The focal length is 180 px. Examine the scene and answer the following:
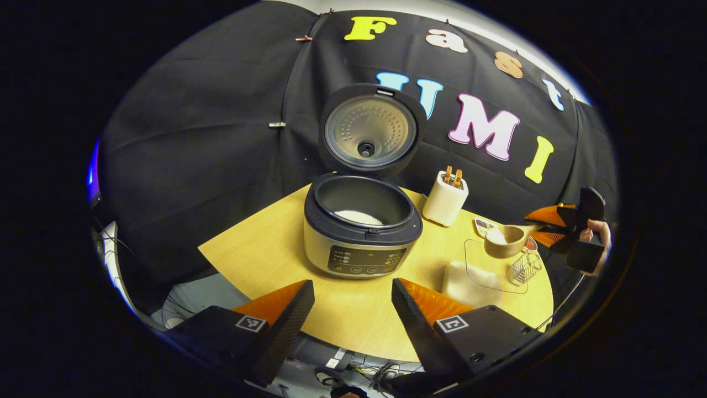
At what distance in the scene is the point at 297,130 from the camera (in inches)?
35.40

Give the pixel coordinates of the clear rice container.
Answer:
(485,273)

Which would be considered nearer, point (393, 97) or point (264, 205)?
point (393, 97)

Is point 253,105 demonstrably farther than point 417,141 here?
Yes

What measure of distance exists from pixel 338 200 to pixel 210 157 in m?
0.63

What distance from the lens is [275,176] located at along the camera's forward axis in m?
1.01

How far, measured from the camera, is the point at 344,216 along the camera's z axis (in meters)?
0.45

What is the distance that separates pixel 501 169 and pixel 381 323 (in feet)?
2.98

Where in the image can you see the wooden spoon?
(502, 241)

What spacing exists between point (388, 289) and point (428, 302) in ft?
0.88

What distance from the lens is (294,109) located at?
846mm

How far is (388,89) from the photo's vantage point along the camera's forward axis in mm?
268

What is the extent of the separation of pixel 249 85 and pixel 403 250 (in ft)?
3.14

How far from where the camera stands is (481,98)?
0.54m

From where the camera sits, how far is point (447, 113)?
2.130 ft

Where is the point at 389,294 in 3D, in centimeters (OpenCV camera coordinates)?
(7.3, 21.8, 31.6)

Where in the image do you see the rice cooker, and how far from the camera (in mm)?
(362, 231), 270 mm

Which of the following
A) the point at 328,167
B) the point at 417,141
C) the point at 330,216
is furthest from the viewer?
the point at 328,167

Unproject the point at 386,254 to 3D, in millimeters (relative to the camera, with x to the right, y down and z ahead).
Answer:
(52, 95, 270)

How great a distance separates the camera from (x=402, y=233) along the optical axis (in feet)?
0.93
